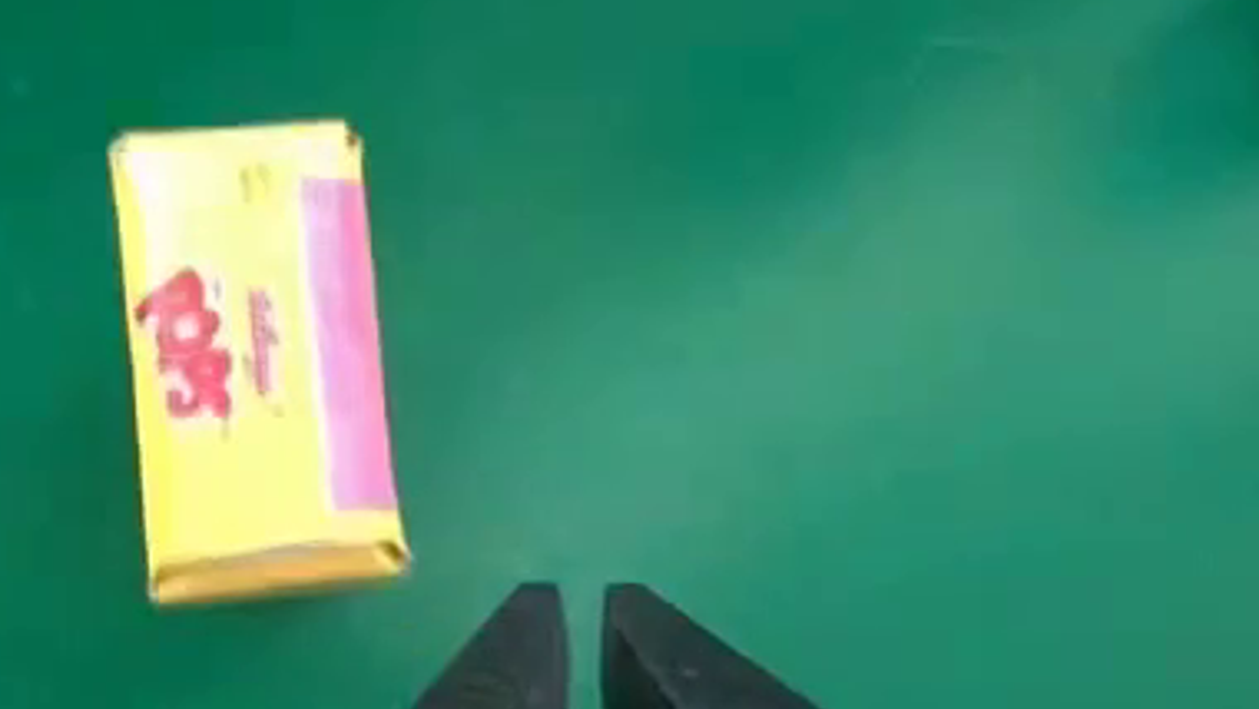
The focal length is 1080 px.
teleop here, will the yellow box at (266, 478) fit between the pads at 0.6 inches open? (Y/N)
N

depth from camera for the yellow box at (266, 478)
Roughly 0.162 metres from the viewpoint.

